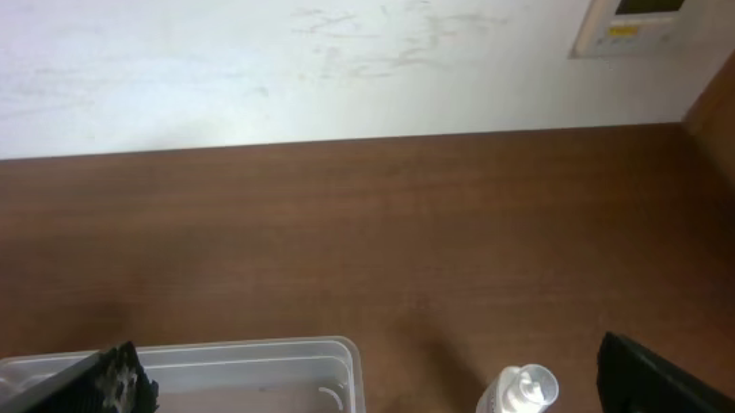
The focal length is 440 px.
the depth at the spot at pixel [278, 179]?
0.623 metres
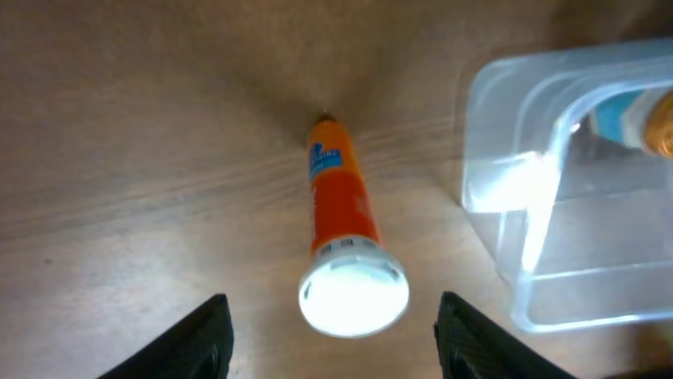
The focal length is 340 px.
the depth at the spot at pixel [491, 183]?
0.249 metres
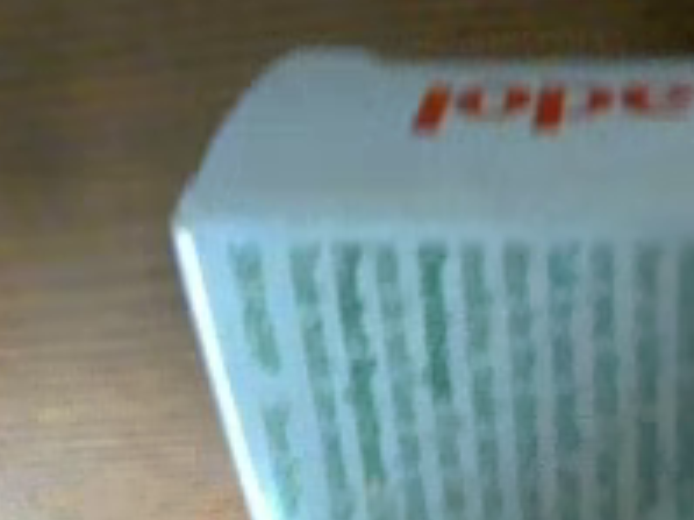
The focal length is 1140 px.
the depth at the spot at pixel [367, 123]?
0.065 metres
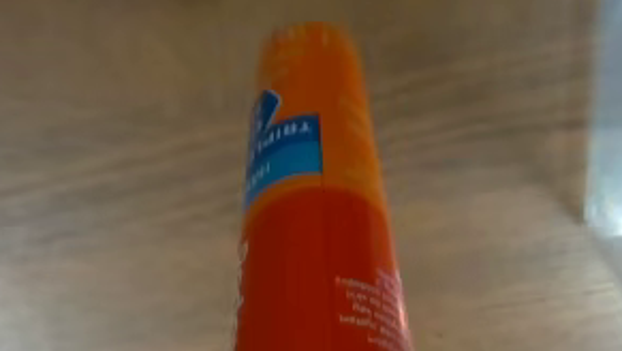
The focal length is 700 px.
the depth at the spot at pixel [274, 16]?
0.216 metres
